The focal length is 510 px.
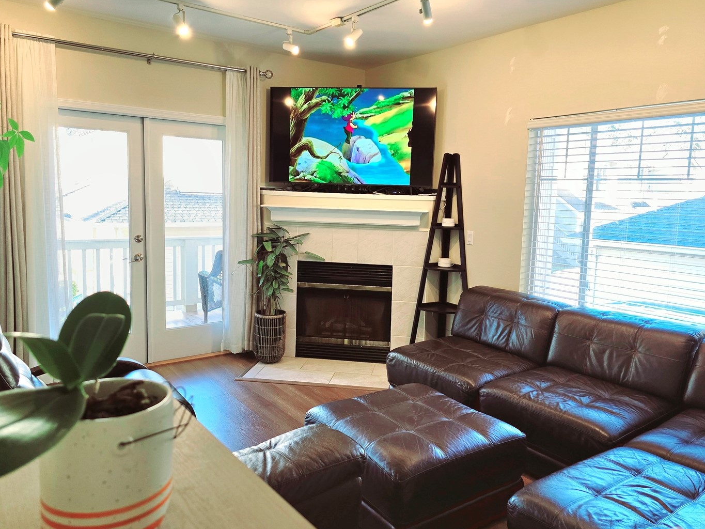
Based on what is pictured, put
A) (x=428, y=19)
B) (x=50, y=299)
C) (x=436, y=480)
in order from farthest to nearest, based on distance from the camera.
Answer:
(x=50, y=299), (x=428, y=19), (x=436, y=480)

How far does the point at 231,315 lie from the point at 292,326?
1.85ft

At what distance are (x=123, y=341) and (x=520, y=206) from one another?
11.7ft

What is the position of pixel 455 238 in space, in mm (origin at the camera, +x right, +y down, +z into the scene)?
(895, -224, 4385)

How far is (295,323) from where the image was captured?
474cm

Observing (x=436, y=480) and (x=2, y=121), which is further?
(x=2, y=121)

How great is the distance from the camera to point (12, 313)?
11.6 feet

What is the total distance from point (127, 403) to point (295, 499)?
113 cm

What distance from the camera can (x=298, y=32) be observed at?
12.8ft

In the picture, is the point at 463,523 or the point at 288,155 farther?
the point at 288,155

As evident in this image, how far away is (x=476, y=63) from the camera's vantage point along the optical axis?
4.08 m

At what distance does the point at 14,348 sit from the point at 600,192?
416 cm

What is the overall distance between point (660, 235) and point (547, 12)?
1.66m

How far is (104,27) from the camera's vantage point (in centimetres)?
382

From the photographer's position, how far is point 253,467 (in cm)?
171

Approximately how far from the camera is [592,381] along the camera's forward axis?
2892mm

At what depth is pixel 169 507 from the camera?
754mm

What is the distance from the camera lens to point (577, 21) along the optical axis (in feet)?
11.1

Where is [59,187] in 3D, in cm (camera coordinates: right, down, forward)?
(-214, -57, 369)

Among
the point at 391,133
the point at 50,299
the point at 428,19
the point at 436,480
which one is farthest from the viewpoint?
the point at 391,133

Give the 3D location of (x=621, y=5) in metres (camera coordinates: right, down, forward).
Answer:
(1.70, -1.64, 3.14)

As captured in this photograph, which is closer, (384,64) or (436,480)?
(436,480)

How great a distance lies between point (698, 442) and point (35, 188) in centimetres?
418
